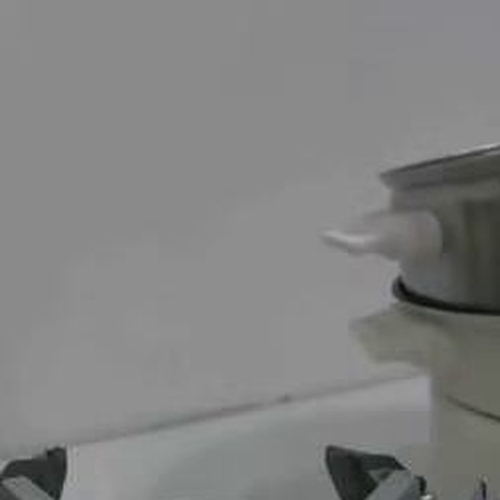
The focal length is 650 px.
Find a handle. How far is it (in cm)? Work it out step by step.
Location: (402, 236)
Opposite edges: (325, 235), (441, 235)
Apparent size = 441 − 325 = 116 px
Actual size ≈ 6.4 cm
Depth = focal length × actual size ÷ apparent size = 650 × 6.4 ÷ 116 = 35.9 cm
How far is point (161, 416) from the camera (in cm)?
71.1
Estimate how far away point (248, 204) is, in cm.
66.6
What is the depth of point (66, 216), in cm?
67.8
